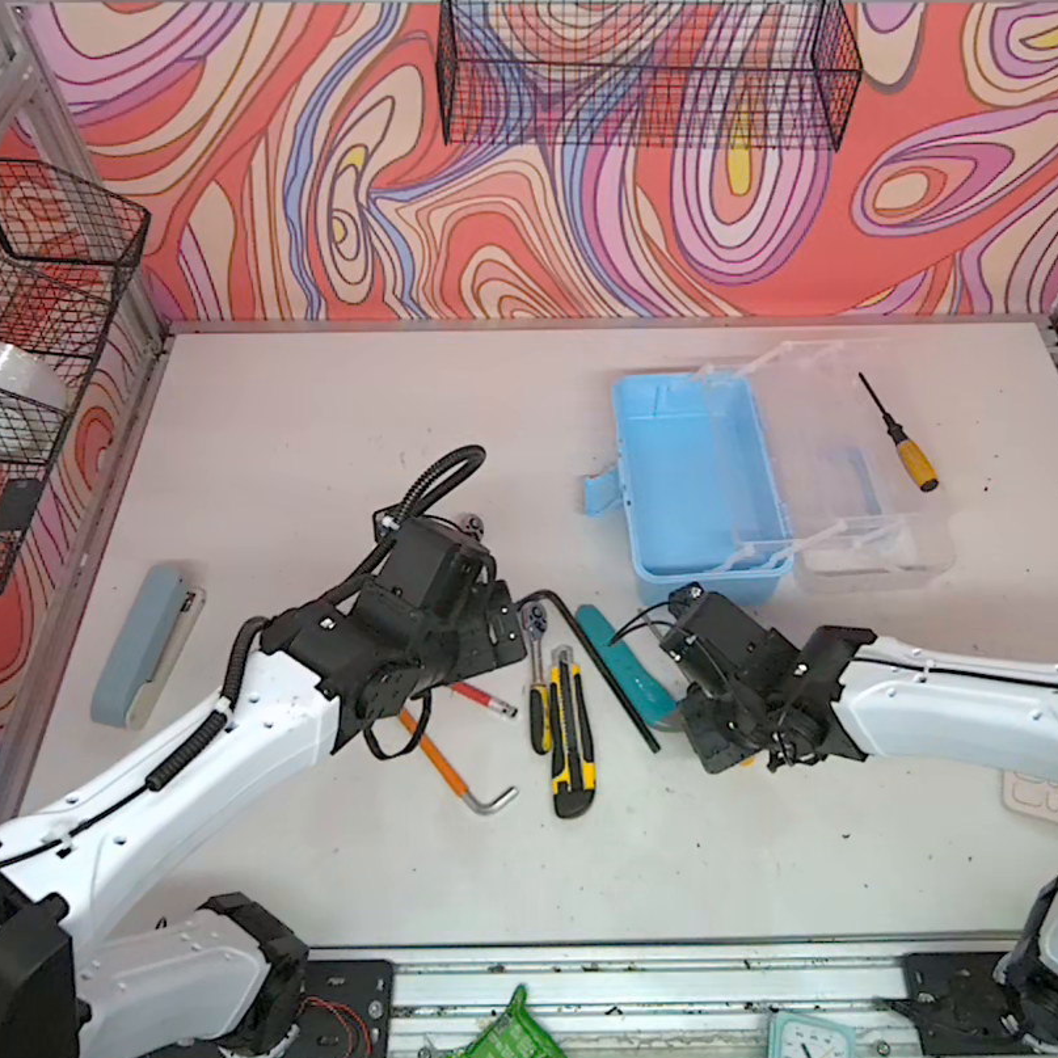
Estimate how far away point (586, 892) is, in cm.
81.0
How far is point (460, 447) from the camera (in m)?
0.675
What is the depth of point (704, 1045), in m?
0.739
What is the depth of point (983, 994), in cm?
75.3
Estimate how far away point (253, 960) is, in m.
0.624
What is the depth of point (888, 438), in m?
0.982
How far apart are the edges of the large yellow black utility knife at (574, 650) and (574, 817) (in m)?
0.153
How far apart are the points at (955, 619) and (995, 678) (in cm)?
46.1
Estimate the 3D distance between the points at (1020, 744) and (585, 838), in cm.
43.6
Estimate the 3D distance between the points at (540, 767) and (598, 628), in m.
0.151
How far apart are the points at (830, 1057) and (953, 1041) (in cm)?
10.3
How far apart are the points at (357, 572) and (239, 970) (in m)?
0.259
